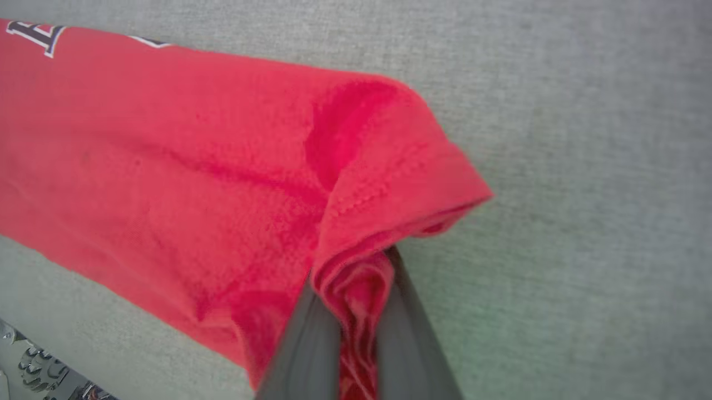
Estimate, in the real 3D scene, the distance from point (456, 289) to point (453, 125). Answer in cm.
about 6 cm
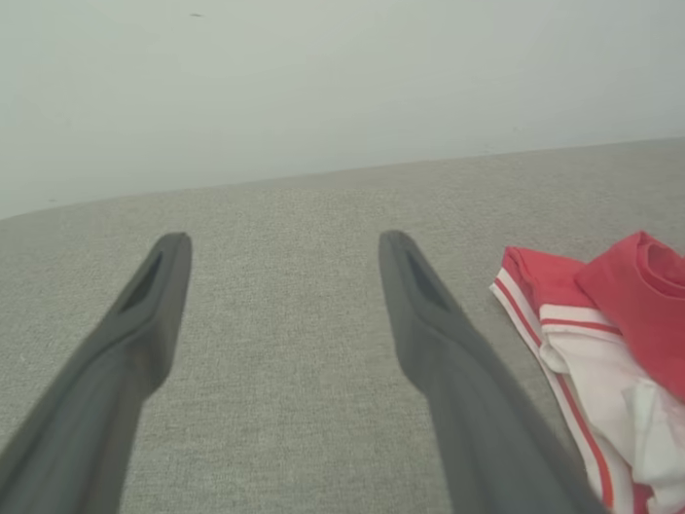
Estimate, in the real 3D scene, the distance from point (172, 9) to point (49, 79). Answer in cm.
about 20 cm
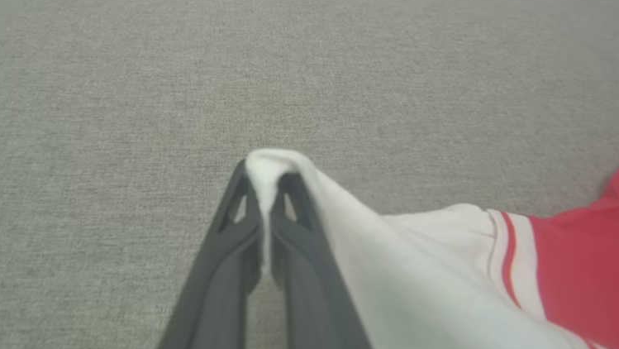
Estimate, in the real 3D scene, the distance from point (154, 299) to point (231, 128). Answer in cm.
about 10 cm
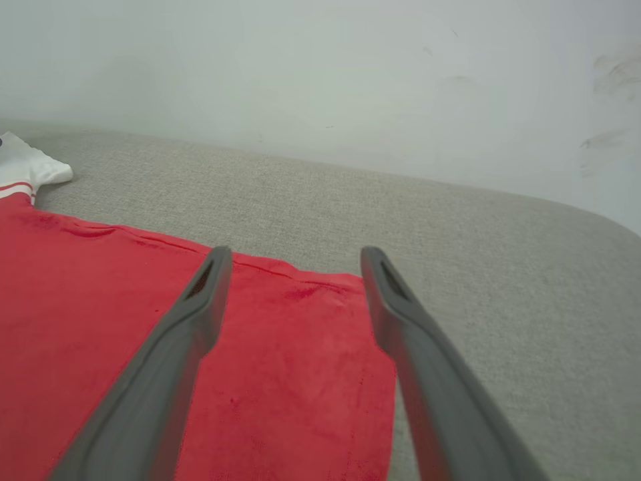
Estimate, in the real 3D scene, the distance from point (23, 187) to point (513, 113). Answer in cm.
about 56 cm
